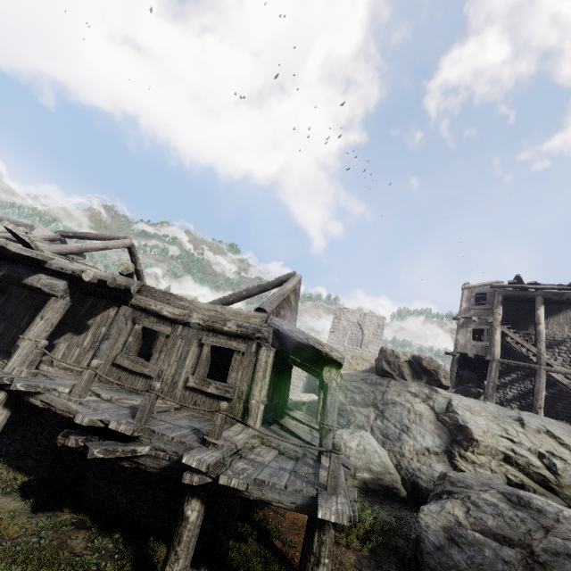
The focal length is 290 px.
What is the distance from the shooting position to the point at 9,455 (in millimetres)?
7504

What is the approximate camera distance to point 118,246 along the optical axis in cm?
1426

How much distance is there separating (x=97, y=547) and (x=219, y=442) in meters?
3.57

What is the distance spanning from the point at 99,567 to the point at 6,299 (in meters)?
8.72

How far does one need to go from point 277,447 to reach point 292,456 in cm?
40

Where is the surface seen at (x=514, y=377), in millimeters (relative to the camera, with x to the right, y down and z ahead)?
(15843, 6393, 19766)

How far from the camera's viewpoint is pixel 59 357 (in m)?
8.53

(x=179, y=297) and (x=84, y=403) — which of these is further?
(x=179, y=297)

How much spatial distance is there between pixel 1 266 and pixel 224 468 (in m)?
7.50

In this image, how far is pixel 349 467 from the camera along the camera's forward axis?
732cm

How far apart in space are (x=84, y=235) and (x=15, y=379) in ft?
41.3

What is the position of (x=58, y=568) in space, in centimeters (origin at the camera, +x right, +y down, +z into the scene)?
(-398, 497, 501)

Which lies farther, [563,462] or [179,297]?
[563,462]

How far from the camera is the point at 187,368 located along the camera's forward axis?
803 cm

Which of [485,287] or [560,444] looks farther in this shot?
[485,287]

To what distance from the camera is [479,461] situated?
12531 mm

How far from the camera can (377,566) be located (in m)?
7.55

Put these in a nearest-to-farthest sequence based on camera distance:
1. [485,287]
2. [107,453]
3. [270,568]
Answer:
1. [107,453]
2. [270,568]
3. [485,287]

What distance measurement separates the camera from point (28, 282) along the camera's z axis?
6.99 m

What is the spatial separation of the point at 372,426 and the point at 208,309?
12634 millimetres

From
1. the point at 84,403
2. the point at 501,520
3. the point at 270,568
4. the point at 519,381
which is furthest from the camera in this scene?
the point at 519,381

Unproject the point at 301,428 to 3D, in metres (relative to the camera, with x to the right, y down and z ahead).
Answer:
(0.60, 5.53, 11.02)

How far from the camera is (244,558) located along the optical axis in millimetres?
6430
